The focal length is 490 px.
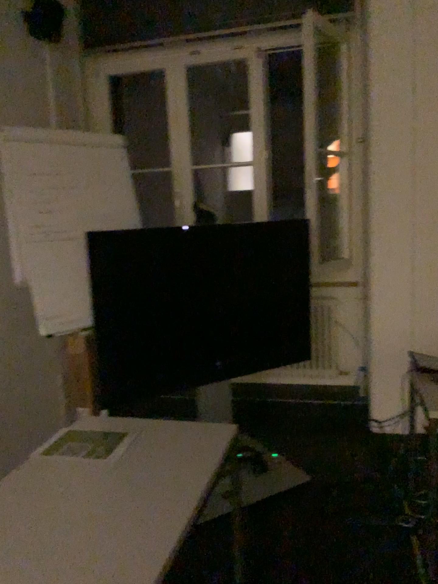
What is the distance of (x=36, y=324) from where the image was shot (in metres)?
2.80

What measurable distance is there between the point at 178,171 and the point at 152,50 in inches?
34.9

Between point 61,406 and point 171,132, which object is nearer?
point 61,406

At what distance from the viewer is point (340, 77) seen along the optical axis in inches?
134

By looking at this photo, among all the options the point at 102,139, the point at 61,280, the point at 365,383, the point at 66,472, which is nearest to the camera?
the point at 66,472

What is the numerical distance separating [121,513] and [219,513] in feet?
4.13

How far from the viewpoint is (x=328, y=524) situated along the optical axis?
2.24 meters

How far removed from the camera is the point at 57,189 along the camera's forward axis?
259 centimetres

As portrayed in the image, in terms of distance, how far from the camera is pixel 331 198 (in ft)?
11.3

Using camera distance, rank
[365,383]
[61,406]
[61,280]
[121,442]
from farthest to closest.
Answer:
[365,383] > [61,406] > [61,280] > [121,442]

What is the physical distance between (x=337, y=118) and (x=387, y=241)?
1.03 m

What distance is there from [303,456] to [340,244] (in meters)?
1.52

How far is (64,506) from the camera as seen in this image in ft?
4.13

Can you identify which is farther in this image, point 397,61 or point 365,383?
point 365,383

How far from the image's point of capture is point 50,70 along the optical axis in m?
3.19

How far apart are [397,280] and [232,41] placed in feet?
6.62

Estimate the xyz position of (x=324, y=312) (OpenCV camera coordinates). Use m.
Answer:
(0.77, 0.20, 3.57)

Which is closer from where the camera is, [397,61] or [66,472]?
[66,472]

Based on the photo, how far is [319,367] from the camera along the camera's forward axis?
11.9 ft

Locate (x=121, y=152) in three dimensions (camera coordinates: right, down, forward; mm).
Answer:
(-576, -788, 2906)

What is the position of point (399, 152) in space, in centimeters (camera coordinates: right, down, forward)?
(106, -78, 286)

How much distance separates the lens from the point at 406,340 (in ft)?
9.90

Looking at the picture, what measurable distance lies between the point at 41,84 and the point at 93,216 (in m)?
1.06
